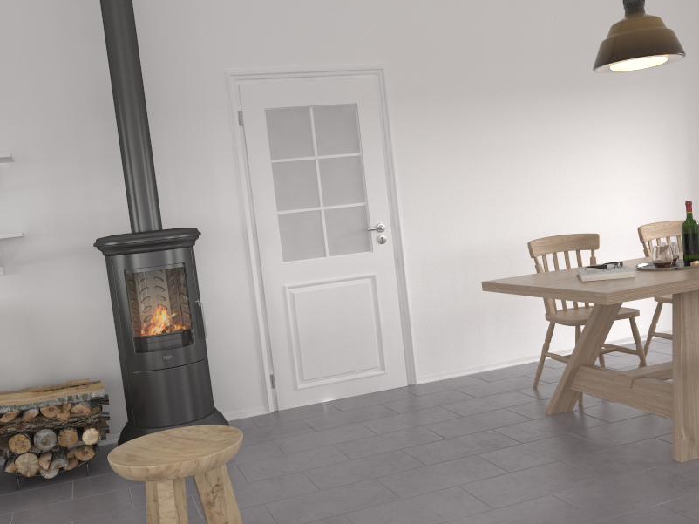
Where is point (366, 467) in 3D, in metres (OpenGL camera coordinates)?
(0.08, -0.94, -3.52)

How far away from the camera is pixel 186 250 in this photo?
407 centimetres

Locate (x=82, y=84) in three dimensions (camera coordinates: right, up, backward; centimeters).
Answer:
(-149, 99, -439)

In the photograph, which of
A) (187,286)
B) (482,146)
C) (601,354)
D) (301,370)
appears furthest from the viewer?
(482,146)

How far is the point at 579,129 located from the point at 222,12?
257 cm

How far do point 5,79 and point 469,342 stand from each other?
3227 millimetres

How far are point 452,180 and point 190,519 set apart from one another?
2898 mm

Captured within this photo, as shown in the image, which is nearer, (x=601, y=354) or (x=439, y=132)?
(x=601, y=354)

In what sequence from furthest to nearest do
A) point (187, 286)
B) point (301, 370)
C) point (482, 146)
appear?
point (482, 146)
point (301, 370)
point (187, 286)

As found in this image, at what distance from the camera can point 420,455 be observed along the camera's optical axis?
3608 mm

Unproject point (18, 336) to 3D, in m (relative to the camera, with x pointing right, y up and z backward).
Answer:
(-1.83, -0.42, -4.30)

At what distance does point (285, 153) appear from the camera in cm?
480

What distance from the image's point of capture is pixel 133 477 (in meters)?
2.34

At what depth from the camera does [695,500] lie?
2.74m

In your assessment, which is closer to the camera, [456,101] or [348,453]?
[348,453]

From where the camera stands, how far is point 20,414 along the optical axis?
13.0 ft

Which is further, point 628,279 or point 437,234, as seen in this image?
point 437,234

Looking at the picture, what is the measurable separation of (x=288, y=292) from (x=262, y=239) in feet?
1.20

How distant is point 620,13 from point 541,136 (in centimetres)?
111

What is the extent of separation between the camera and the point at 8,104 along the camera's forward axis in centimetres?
426

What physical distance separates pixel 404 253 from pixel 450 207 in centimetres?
45

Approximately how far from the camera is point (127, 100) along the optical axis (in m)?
4.03

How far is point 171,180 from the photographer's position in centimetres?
455
